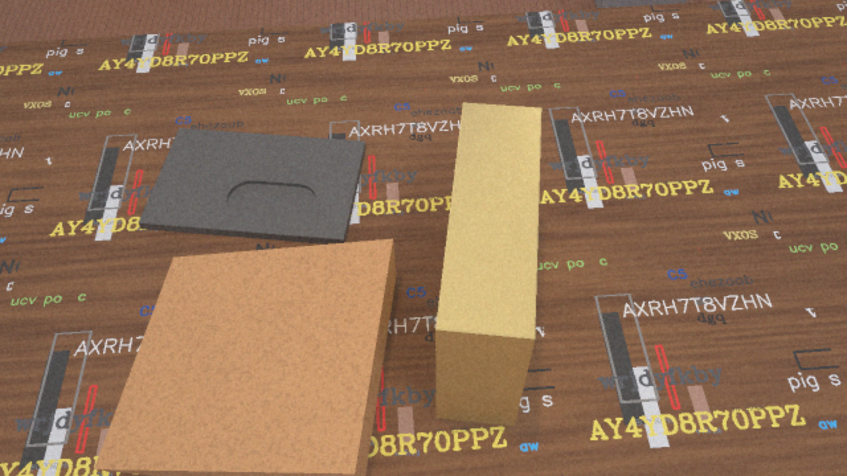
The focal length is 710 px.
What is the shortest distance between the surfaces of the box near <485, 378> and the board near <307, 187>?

81 millimetres

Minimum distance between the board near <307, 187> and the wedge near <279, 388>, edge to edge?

22 millimetres

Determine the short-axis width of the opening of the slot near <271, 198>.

33 millimetres

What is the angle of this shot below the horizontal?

54 degrees

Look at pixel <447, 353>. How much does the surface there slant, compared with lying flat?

90 degrees

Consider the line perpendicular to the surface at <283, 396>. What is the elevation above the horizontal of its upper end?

75 degrees

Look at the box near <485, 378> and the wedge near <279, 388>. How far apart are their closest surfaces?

39 millimetres

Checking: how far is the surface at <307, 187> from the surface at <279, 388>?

177 millimetres

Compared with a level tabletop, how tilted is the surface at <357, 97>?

0 degrees

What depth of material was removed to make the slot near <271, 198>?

4 millimetres

